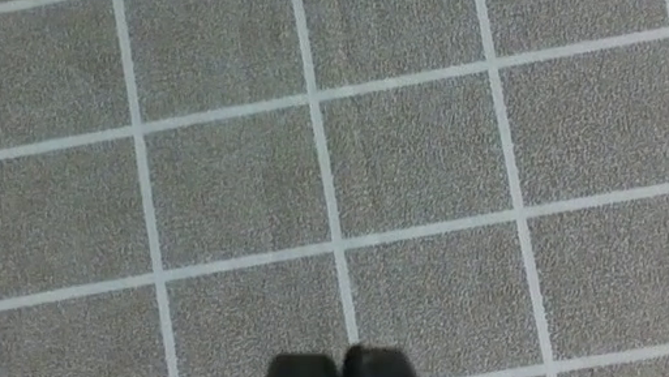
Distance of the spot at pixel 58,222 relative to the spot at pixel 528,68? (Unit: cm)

13.4 cm

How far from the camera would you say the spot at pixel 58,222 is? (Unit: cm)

31.9 cm

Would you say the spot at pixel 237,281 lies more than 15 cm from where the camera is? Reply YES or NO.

YES

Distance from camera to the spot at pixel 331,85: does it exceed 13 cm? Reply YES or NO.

YES

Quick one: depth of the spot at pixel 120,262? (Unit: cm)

31.8 cm

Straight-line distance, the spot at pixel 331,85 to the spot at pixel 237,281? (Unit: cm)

5.8 cm

